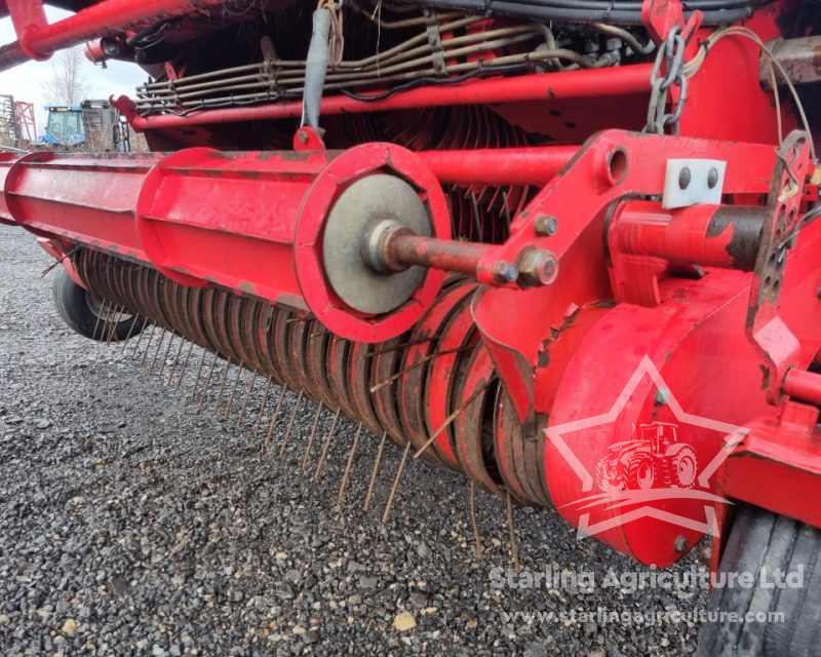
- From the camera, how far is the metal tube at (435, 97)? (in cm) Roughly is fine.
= 230
